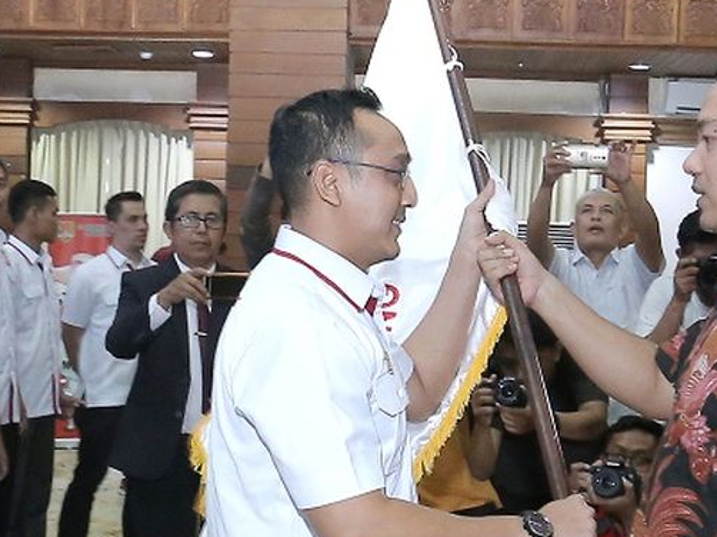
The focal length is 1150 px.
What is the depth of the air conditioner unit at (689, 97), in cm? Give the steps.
Edges: (667, 85), (712, 85)
True span ≈ 29.4 cm
Span in the image = 712 - 667 = 45 px
Distance from the camera = focal length × true span / span in the image = 1150 × 29.4 / 45 = 751.3 cm
